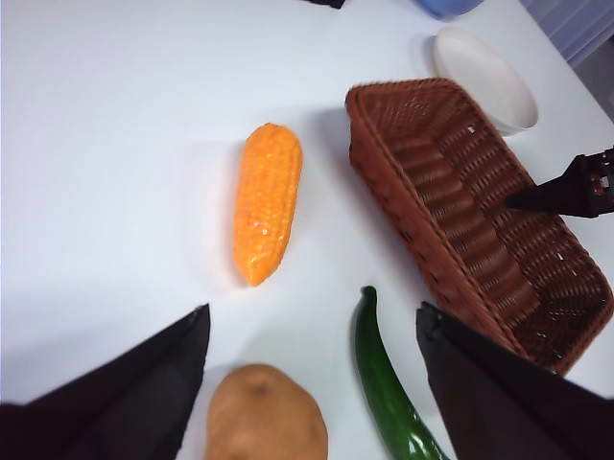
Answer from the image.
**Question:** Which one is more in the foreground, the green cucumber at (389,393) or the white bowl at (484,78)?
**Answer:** Pretty sure it's the green cucumber.

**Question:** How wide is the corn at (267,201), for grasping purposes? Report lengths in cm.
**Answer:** The corn at (267,201): about 4 cm.

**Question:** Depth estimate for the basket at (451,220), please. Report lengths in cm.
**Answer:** Maybe 44 cm.

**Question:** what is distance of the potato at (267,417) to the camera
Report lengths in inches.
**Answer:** Somewhere near 8 in.

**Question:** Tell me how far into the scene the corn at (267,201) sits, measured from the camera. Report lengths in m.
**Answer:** Depth: 0.31 m.

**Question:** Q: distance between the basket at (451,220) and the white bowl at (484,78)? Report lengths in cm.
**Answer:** About 37 cm, straight-line.

